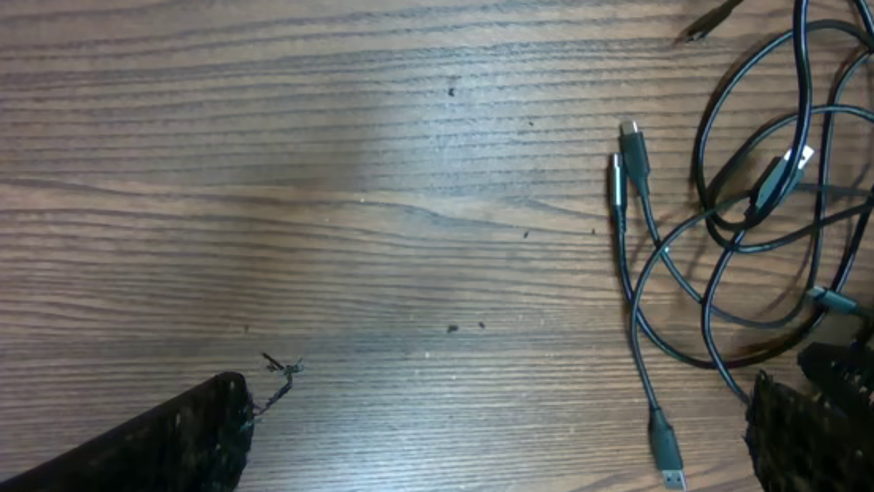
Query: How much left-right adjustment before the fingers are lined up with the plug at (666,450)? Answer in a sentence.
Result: My estimate is 9.6 centimetres right.
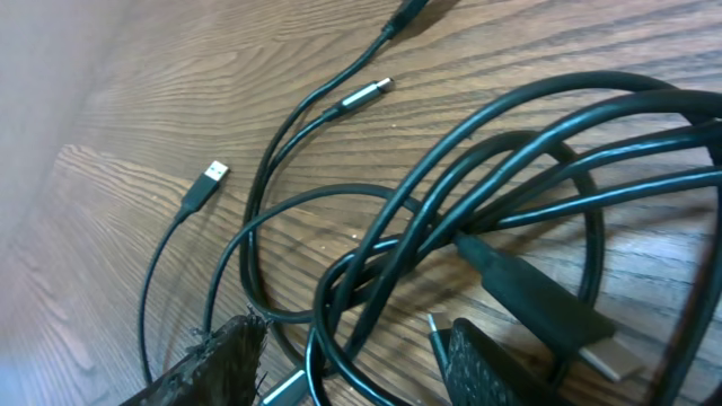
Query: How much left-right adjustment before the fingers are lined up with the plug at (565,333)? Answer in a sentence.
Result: My estimate is 4.0 centimetres right.
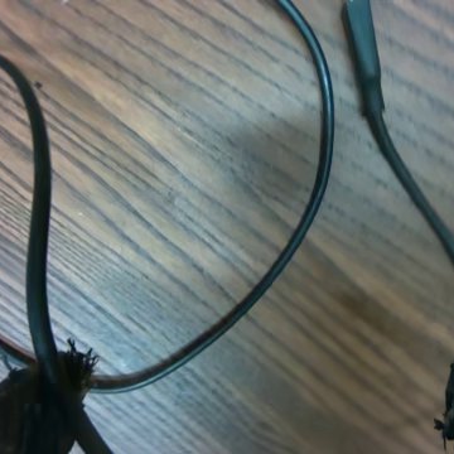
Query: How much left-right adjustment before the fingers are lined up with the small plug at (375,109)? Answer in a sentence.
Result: My estimate is 3.7 centimetres right.
